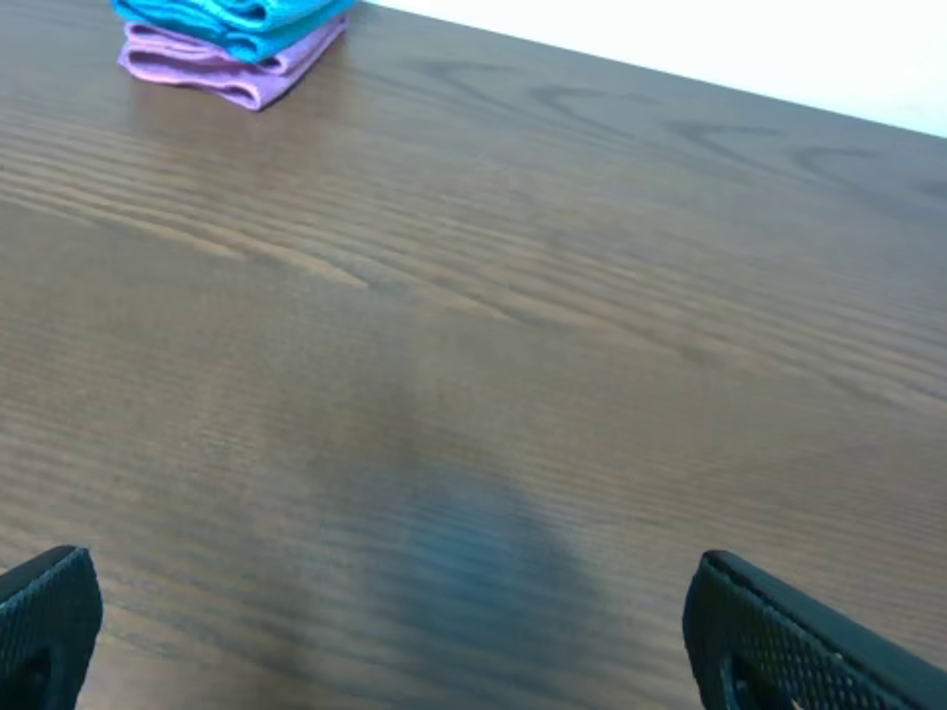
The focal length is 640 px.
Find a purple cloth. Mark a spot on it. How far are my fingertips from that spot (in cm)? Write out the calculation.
Where the fingertips would meet: at (381, 582), depth ≈ 9.5 cm
Purple cloth: at (166, 58), depth ≈ 40.7 cm
Forward = object depth - fingertip depth = 40.7 - 9.5 = 31.2 cm
Right of the fingertips ≈ -14.0 cm
Down from the fingertips ≈ -22.4 cm
Total distance = sqrt(forward^2 + right^2 + down^2) = sqrt(31.2^2 + (-14.0)^2 + (-22.4)^2) = 40.9 cm
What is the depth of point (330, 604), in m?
0.216
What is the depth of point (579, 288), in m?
0.345
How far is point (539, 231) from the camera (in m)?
0.373
